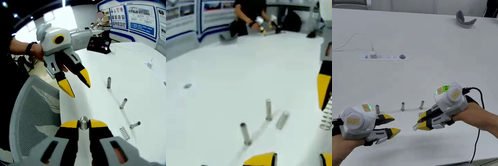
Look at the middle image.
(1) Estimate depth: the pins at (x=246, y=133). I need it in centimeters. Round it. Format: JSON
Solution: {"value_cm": 23}
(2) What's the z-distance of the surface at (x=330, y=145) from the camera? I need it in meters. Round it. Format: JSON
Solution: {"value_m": 0.21}
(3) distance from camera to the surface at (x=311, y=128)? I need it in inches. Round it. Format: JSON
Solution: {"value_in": 10}
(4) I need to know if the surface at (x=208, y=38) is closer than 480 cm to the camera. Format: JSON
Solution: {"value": true}
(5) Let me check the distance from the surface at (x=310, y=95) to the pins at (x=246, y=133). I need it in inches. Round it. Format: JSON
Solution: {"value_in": 10}
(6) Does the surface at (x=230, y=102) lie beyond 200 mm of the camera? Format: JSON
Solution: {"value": true}
